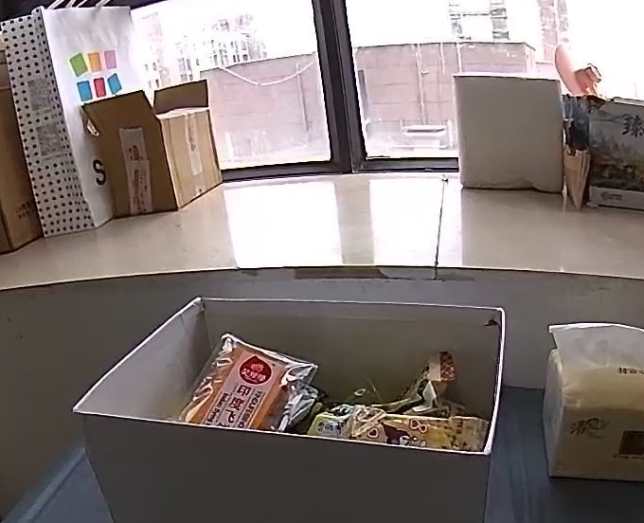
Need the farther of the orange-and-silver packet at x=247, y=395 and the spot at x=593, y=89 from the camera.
the spot at x=593, y=89
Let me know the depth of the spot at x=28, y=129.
882 millimeters
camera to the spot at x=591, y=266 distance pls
545 millimeters
